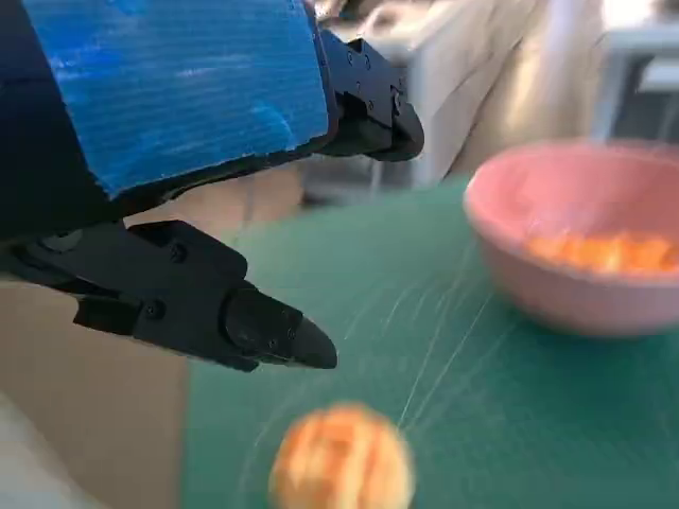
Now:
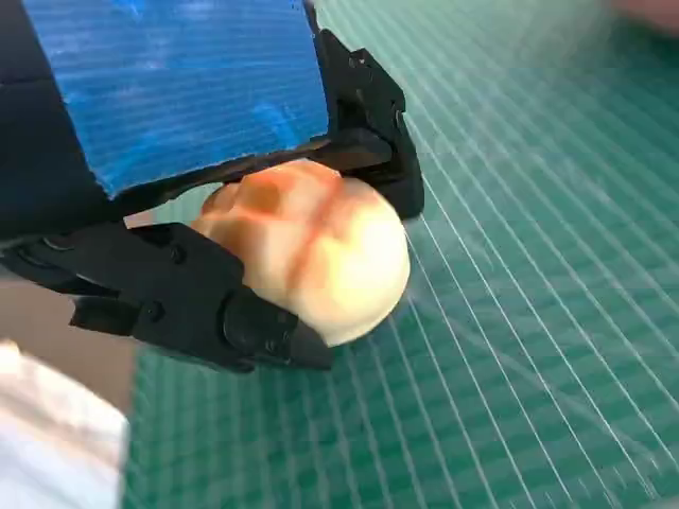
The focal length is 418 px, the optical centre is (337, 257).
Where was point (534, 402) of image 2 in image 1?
out of view
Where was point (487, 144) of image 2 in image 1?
[413, 372]
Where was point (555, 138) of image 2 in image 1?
[453, 374]
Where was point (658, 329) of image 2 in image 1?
out of view
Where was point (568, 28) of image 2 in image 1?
[466, 287]
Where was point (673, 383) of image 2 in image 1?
out of view
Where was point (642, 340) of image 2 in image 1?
out of view
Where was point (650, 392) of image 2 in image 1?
out of view
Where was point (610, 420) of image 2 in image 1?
out of view
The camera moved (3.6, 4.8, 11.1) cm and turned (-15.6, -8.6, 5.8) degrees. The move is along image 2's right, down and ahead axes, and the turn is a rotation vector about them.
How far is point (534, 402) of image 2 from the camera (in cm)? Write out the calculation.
Same point in image 1: out of view, so can't triangulate
Estimated depth ≈ 12.9 cm
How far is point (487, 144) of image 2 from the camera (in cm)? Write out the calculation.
Same point in image 1: (413, 372)
Lens distortion: small
Corrected for the turn = (413, 372) rotated by (15.6, 8.6, -5.8) degrees = (482, 246)
Disparity in y = 246 − 144 = 102 px
Pixels from centre = 246 − 257 = -11 px
Depth = (focal length × move down − pixels from centre × move ahead) ÷ disparity = (418 × 4.8 − (-11) × 11.1) ÷ 102 = (2006.4 − (-122.1)) ÷ 102 = 2128.5 ÷ 102 = 20.9 cm
